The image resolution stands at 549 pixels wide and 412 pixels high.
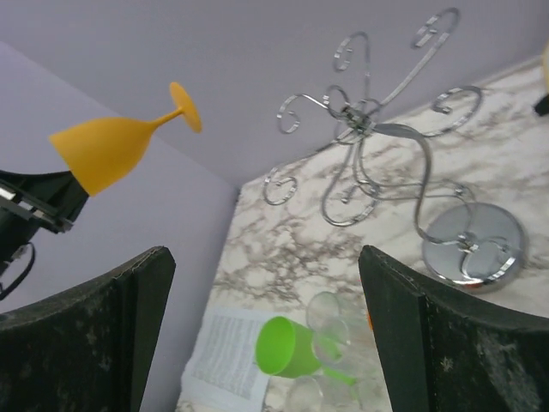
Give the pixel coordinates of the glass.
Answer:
(112, 146)

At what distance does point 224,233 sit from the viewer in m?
1.144

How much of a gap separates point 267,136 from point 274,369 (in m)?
0.641

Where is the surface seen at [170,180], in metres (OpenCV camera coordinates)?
(-0.334, -0.087, 1.049)

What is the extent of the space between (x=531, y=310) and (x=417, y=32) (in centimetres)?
49.6

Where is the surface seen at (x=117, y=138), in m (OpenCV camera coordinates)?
(-0.195, -0.085, 0.406)

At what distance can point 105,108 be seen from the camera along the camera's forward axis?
36.96 inches

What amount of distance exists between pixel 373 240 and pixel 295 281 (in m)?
0.206

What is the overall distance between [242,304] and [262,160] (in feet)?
1.450

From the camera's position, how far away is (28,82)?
82.0 cm

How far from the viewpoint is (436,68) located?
667mm

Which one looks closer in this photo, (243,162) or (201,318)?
(201,318)

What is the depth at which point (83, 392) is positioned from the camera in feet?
0.265

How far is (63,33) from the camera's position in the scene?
29.20 inches

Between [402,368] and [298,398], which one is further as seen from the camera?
[298,398]

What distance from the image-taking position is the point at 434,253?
54.2 centimetres

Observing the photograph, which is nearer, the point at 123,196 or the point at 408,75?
the point at 408,75

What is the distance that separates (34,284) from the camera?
74.9 cm
